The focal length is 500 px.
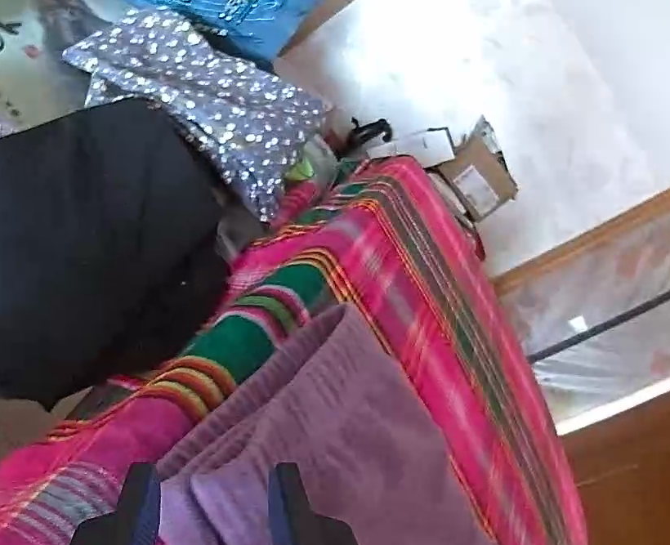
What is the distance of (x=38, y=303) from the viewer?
0.790 feet

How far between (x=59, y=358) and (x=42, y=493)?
14.5 cm

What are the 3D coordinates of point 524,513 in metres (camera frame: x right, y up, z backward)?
(0.212, -0.238, -0.460)

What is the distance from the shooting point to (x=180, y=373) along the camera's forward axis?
0.588 feet

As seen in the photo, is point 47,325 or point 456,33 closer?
point 47,325

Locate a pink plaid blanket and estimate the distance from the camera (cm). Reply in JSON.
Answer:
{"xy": [426, 275], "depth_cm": 46.6}

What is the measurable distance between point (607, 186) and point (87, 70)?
4.424 ft

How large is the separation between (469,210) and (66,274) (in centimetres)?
118.3

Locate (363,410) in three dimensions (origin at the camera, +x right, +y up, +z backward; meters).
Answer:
(0.013, -0.057, -0.208)

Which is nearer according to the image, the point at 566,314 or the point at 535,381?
the point at 535,381

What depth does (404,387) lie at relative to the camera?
9.48 inches

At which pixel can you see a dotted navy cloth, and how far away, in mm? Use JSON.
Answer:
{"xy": [222, 112], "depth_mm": 413}

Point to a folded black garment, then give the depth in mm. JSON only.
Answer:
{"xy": [59, 251], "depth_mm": 261}

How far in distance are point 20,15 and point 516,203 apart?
132.1 cm

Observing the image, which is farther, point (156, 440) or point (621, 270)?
point (621, 270)

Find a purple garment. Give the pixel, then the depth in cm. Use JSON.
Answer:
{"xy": [345, 439], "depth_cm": 19.2}

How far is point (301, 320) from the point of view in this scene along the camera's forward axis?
255mm

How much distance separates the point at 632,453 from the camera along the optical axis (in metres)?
1.440

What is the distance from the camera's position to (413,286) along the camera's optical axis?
1.385 feet

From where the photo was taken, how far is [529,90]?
50.98 inches

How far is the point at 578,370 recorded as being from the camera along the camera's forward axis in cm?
165.7
